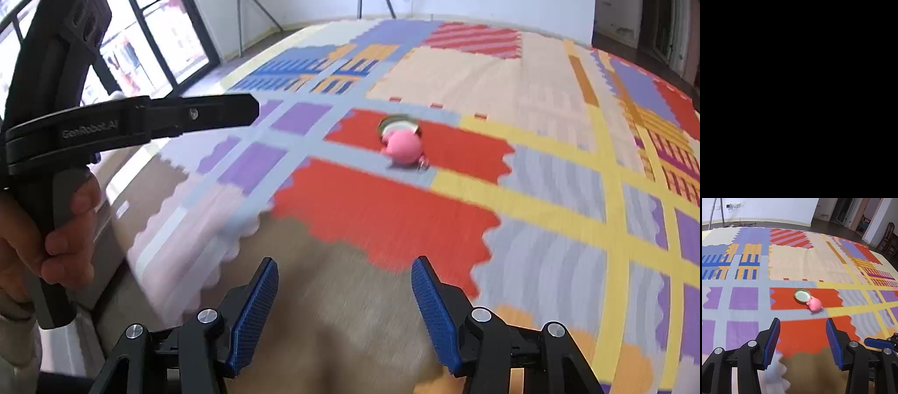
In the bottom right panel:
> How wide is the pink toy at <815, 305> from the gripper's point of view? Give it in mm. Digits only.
35
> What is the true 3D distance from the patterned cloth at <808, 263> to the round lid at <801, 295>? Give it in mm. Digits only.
143
